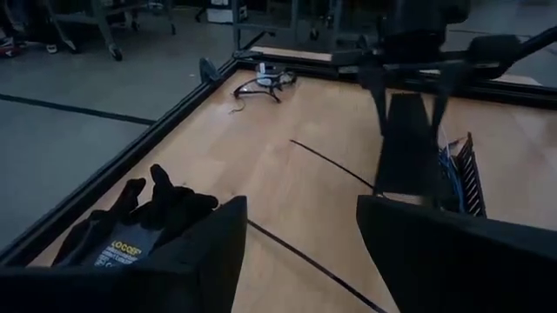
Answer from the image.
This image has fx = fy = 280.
[request] How much more remote from the camera is the surface at column 335, row 61 than the surface at column 345, row 264? Answer in a sentence.
[reply] The surface at column 335, row 61 sits 54 millimeters further back.
[request] Determine whether the surface at column 213, row 166 is positioned at a distance of less than 800 millimeters from the camera.
[reply] yes
[request] Estimate the distance that separates the surface at column 335, row 61 and the surface at column 96, row 256. Tell me briefly.
[reply] Best guess: 331 millimeters.
[request] The surface at column 477, row 59 closer than 200 millimeters to the lens?
[reply] no
[request] Checking: how far is the surface at column 482, row 205 from the surface at column 477, row 59? Tell me briefly.
[reply] Around 158 millimeters.
[request] Has the surface at column 482, row 205 got more than 500 millimeters of space between it and the camera?
[reply] no
[request] camera to the surface at column 374, row 213 distance pls
Tell me briefly.
[reply] Estimated at 93 millimeters.
[request] From this vantage point, how far off is the surface at column 96, row 256? Tell me briefly.
[reply] 263 millimeters, roughly.
